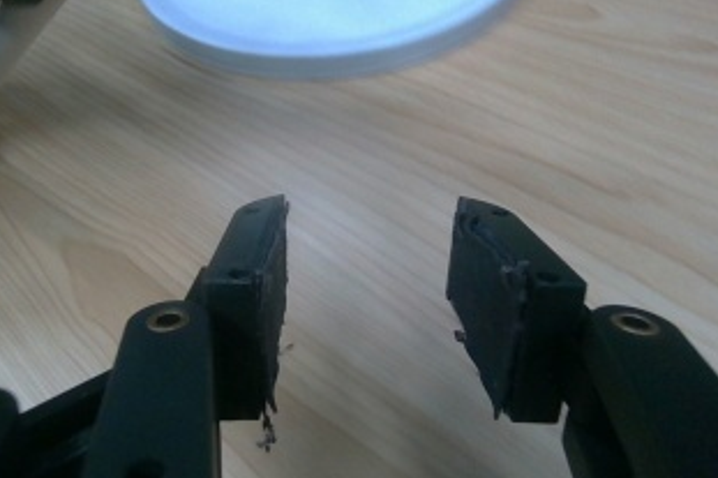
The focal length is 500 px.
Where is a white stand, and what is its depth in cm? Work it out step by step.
Pixel: (275, 8)
Edge pixels: (148, 9), (499, 9)
Apparent size = 499 − 148 = 351 px
Physical size ≈ 16.5 cm
Distance from the camera = focal length × physical size ÷ apparent size = 500 × 16.5 ÷ 351 = 23.5 cm
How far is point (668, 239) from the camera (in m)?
0.158
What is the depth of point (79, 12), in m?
0.269
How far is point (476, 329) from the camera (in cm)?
8.8
